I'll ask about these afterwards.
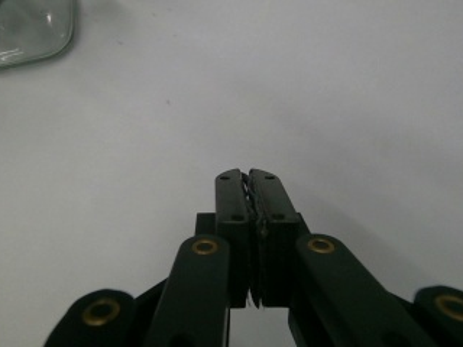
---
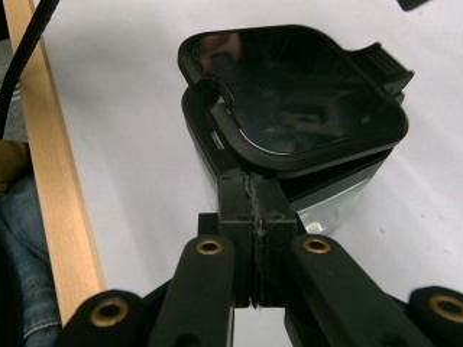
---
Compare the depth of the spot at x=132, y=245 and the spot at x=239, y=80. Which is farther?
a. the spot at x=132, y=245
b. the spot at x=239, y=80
a
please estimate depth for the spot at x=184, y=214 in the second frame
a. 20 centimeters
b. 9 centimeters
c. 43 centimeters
a
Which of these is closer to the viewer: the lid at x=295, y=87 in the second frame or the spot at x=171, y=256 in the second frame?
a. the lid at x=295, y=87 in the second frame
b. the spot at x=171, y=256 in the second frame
a
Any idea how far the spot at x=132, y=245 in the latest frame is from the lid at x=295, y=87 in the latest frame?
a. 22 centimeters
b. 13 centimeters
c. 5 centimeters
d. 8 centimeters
b
